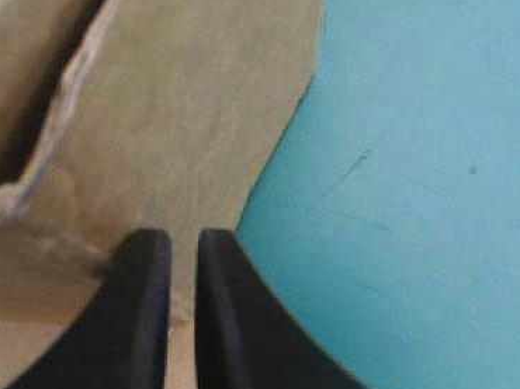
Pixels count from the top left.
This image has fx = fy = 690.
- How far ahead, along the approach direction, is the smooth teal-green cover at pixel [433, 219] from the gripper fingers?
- About 11.3 centimeters
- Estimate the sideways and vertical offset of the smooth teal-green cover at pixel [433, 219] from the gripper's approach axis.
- Right 9.0 centimeters; down 5.5 centimeters
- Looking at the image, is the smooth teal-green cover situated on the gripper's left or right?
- Right
